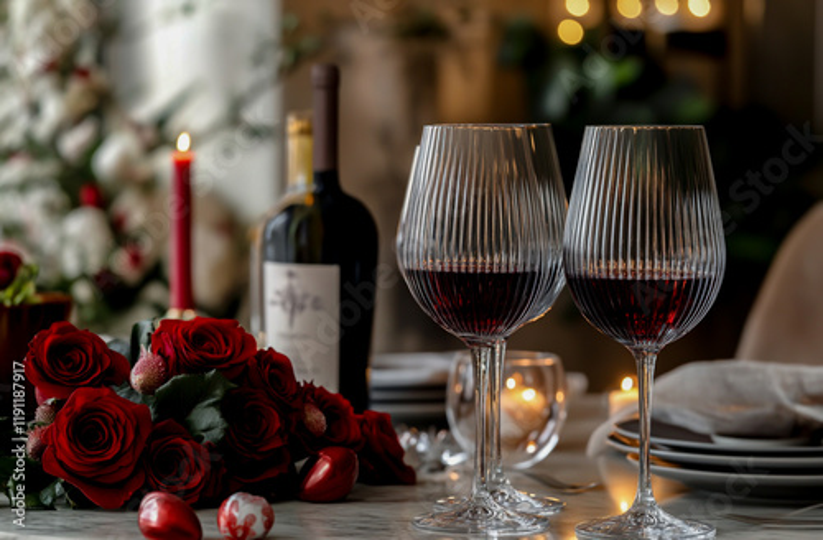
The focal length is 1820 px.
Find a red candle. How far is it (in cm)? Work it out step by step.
Pixel: (181, 229)
Edges: (180, 316), (183, 132)
Apparent size = sqrt((183 - 180)^2 + (316 - 132)^2) = 184 px
True size: about 17.0 cm
Depth = focal length * true size / apparent size = 1820 * 17.0 / 184 = 168.2 cm
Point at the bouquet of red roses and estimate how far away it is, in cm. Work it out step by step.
Pixel: (186, 417)
Edges: (38, 407), (394, 433)
Apparent size = sqrt((394 - 38)^2 + (433 - 407)^2) = 357 px
True size: about 26.8 cm
Depth = focal length * true size / apparent size = 1820 * 26.8 / 357 = 136.6 cm
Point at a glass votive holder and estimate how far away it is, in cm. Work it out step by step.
Pixel: (516, 405)
Edges: (446, 400), (565, 409)
Apparent size = sqrt((565 - 446)^2 + (409 - 400)^2) = 119 px
True size: about 10.5 cm
Depth = focal length * true size / apparent size = 1820 * 10.5 / 119 = 160.6 cm
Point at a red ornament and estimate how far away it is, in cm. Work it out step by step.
Pixel: (330, 474)
Edges: (300, 498), (354, 453)
Apparent size = sqrt((354 - 300)^2 + (498 - 453)^2) = 70 px
True size: about 5.4 cm
Depth = focal length * true size / apparent size = 1820 * 5.4 / 70 = 140.4 cm
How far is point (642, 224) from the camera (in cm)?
132.2
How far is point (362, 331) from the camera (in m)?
1.61
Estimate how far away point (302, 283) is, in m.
1.57
